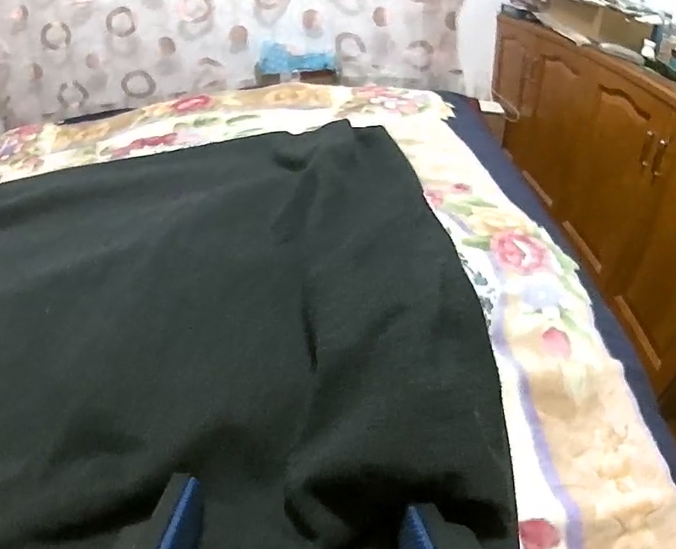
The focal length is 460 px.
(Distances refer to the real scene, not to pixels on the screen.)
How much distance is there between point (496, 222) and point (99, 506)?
74.4 centimetres

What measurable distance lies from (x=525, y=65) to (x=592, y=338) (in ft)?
4.895

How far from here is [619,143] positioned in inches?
43.43

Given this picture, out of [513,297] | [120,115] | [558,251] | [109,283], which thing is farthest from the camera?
[120,115]

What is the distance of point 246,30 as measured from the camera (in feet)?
5.722

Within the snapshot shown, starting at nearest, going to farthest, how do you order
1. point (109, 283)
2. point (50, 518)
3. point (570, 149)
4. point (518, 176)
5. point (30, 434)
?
point (50, 518) → point (30, 434) → point (109, 283) → point (518, 176) → point (570, 149)

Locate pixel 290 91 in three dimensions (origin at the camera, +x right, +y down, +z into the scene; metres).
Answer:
(-0.124, -0.536, 1.259)

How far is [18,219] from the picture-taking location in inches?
9.54

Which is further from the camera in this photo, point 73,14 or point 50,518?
point 73,14

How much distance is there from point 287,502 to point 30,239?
0.700ft

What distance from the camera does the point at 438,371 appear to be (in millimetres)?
123

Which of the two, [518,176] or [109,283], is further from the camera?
[518,176]

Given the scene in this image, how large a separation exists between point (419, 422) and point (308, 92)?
4.204ft

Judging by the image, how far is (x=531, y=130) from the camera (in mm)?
1674

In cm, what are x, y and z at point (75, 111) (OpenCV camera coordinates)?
(-118.7, -83.0, 182.5)

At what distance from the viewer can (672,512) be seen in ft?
1.101

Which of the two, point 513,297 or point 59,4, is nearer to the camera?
point 513,297

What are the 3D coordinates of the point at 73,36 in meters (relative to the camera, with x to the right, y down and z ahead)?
(-1.108, -1.131, 1.606)

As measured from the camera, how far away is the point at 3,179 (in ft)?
3.191

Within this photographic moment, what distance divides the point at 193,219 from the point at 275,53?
6.085ft

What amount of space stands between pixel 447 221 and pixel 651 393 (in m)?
0.408

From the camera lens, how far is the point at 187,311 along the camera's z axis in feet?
0.491

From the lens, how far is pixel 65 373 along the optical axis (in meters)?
0.132
